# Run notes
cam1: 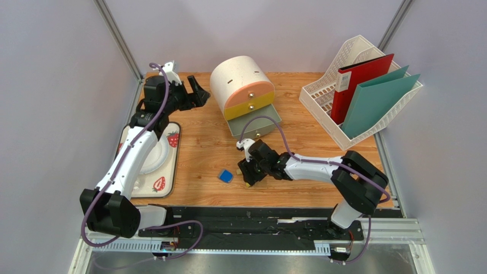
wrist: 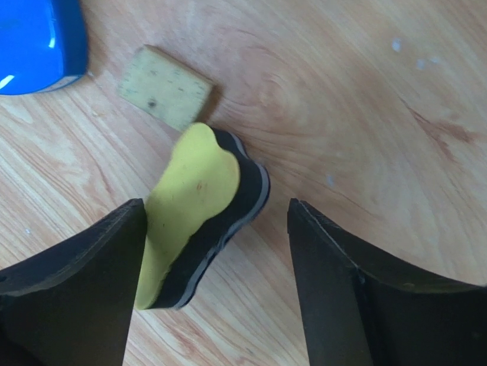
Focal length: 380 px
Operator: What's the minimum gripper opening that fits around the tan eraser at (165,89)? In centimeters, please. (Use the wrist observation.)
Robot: 2.2
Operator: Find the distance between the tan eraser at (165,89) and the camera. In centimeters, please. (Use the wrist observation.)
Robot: 14.2
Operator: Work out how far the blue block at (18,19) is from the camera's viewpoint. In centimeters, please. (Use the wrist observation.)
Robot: 13.7
